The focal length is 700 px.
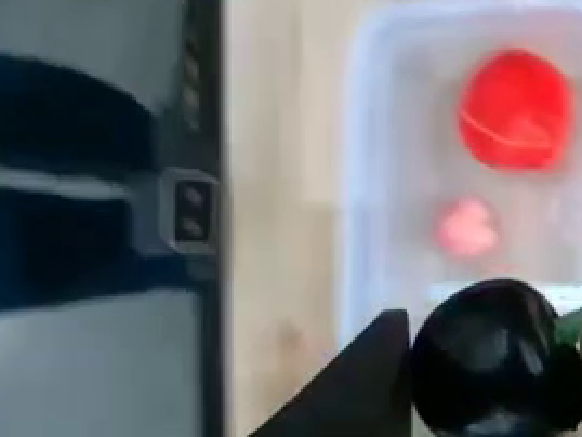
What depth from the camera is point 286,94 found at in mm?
427

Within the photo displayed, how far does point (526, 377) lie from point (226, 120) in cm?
37.1

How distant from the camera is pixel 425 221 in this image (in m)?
0.384

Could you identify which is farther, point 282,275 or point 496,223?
point 282,275

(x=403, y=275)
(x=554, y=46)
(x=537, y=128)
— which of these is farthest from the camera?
(x=403, y=275)

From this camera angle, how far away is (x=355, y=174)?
0.354 meters

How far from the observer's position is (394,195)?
1.288ft

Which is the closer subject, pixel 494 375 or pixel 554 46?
pixel 494 375

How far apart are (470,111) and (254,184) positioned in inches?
6.14

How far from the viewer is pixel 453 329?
0.097 m

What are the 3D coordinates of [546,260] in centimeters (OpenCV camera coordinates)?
(13.4, 2.2, 35.3)

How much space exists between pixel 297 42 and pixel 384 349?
0.356 meters

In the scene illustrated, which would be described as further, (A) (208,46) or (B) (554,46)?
(A) (208,46)

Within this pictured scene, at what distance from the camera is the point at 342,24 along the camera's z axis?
41.2 centimetres

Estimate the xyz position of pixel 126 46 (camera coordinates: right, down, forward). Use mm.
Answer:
(-320, -347, 1514)

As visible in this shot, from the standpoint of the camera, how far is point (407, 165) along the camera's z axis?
1.277 ft

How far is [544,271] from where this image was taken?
0.353 meters

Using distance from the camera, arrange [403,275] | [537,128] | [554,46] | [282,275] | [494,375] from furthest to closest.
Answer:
1. [282,275]
2. [403,275]
3. [554,46]
4. [537,128]
5. [494,375]

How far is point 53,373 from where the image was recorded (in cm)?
155.9

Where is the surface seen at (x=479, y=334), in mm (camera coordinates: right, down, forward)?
(26, 16, 94)

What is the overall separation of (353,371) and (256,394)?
0.361 meters

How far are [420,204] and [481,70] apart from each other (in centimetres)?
8.9

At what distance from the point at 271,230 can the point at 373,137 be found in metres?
0.083
